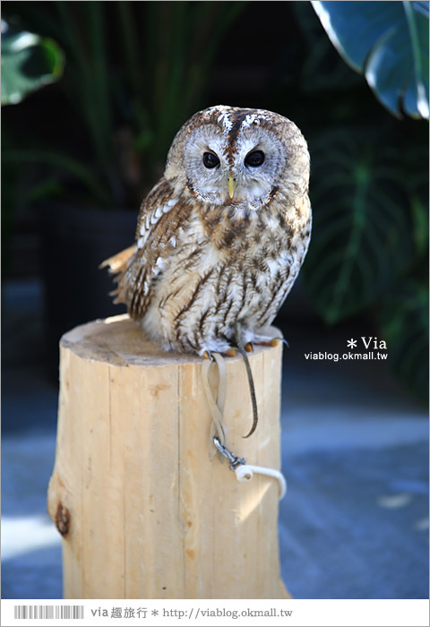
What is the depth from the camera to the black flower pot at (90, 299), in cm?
384.0
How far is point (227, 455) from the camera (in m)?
2.872
